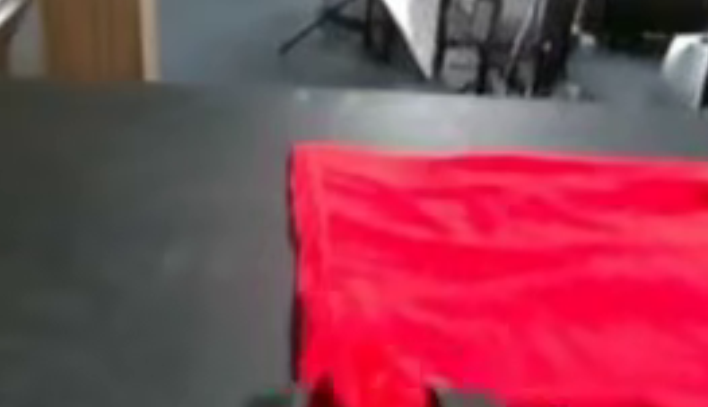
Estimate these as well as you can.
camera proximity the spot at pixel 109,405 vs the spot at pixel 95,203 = the spot at pixel 109,405
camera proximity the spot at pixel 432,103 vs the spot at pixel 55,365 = the spot at pixel 55,365
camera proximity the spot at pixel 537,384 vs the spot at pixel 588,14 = the spot at pixel 537,384
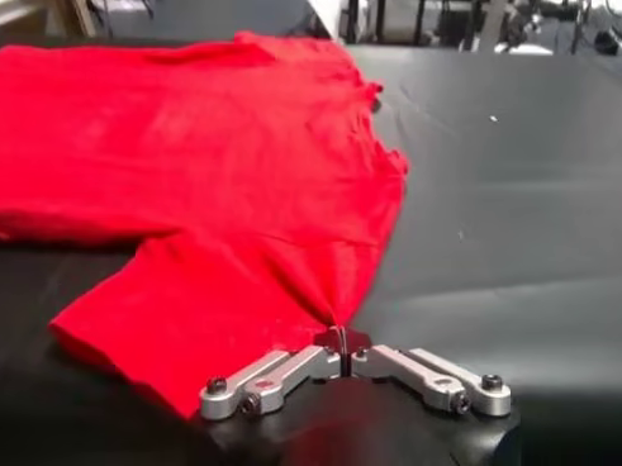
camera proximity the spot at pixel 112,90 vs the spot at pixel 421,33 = the spot at pixel 112,90
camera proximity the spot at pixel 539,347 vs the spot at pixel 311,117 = the spot at pixel 539,347
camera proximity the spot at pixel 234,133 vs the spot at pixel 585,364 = the spot at pixel 585,364
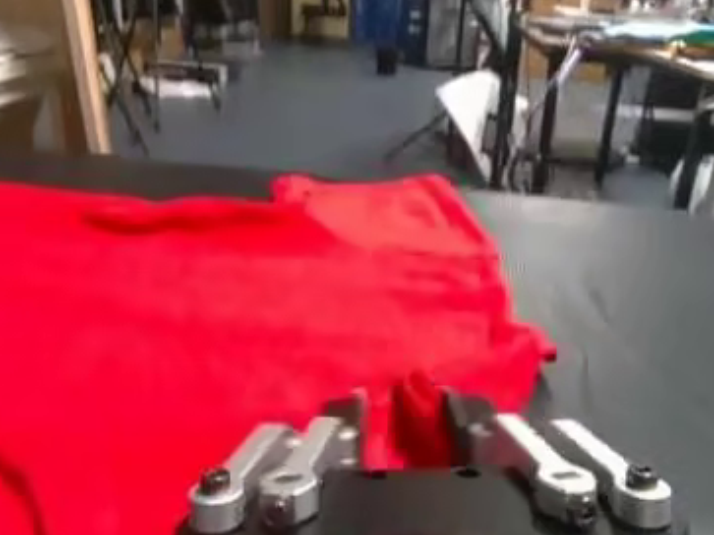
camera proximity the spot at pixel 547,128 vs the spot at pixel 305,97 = the spot at pixel 547,128
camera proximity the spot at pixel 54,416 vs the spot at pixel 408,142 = the spot at pixel 54,416
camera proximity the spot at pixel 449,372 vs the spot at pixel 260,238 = the spot at pixel 449,372
